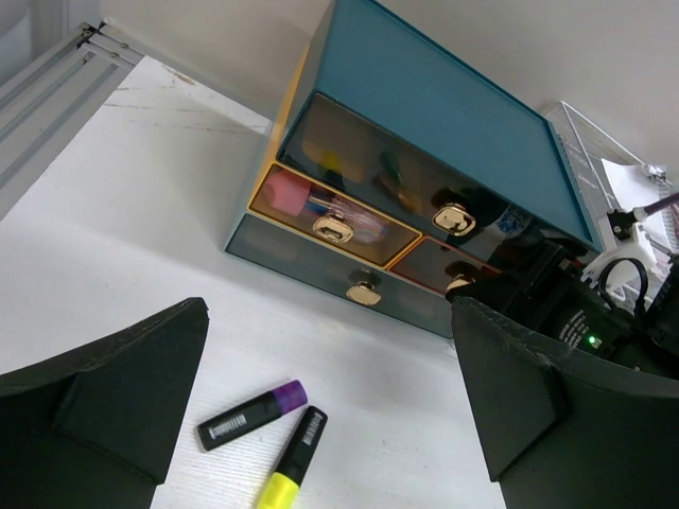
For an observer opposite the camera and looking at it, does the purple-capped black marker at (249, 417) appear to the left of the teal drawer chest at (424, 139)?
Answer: no
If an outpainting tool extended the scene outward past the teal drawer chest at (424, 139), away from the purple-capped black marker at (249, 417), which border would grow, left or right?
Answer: right
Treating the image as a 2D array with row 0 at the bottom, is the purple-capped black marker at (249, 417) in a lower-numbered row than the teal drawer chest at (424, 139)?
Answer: yes
